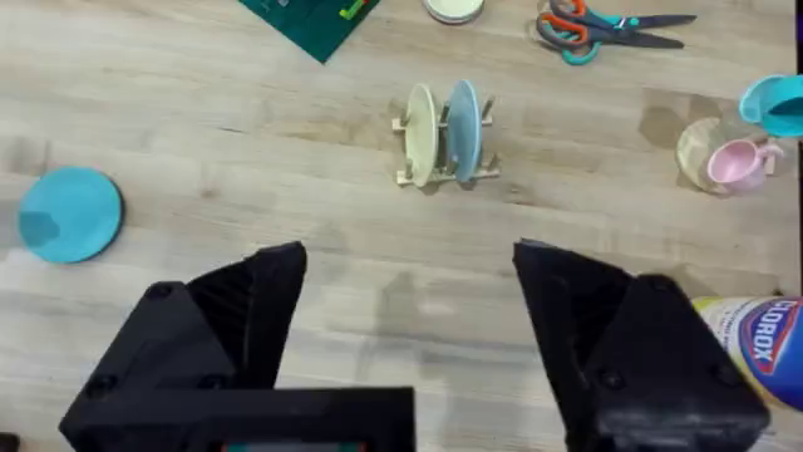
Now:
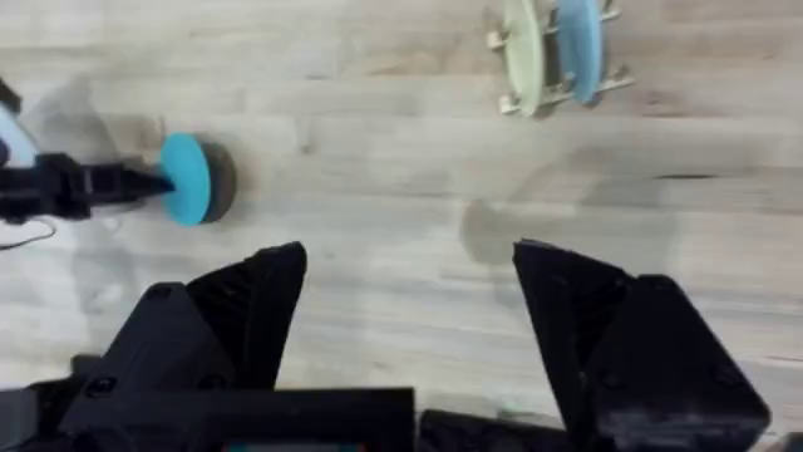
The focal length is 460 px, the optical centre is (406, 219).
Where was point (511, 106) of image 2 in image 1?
[405, 179]
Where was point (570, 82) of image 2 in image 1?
[454, 166]
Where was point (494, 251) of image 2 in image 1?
[383, 307]
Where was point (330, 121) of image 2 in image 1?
[238, 171]
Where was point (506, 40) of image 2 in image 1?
[405, 127]
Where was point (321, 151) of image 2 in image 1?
[223, 197]
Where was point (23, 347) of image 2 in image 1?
out of view
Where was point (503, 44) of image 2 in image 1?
[404, 129]
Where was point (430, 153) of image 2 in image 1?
[331, 212]
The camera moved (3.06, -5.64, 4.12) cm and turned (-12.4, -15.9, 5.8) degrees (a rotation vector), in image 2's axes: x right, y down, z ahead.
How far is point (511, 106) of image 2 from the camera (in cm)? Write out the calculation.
Same point in image 1: (405, 179)
Lens distortion: small
Without the rotation = (405, 179) rotated by (12.4, 15.9, -5.8) degrees = (529, 64)
Shift in y = 64 - 106 = -42 px
Pixels from centre = 64 - 219 = -155 px
Depth = (focal length * move down - pixels from centre * move ahead) / shift = (460 * (-5.64) - (-155) * 4.12) / (-42) = (-2594.4 - (-638.6)) / (-42) = -1955.8 / (-42) = 46.6 cm
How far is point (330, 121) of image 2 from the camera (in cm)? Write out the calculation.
Same point in image 1: (238, 171)
Lens distortion: small
Without the rotation = (238, 171) rotated by (12.4, 15.9, -5.8) degrees = (360, 83)
Shift in y = 83 - 121 = -38 px
Pixels from centre = 83 - 219 = -136 px
Depth = (focal length * move down - pixels from centre * move ahead) / shift = (460 * (-5.64) - (-136) * 4.12) / (-38) = (-2594.4 - (-560.32)) / (-38) = -2034.08 / (-38) = 53.5 cm
